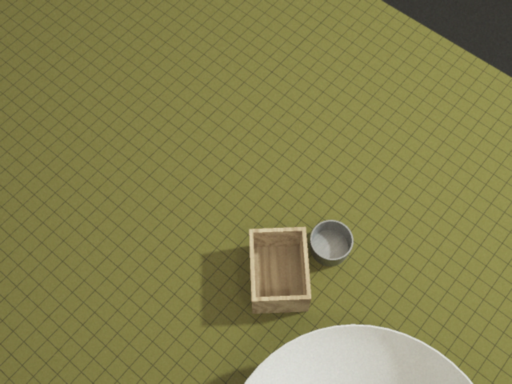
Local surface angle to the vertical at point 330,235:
90 degrees
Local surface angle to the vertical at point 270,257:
90 degrees
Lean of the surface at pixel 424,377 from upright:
43 degrees
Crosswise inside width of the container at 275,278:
4.7 cm
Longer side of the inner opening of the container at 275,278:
6.3 cm
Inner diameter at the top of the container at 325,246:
3.9 cm
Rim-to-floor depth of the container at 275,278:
4.1 cm
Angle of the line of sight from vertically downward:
25 degrees
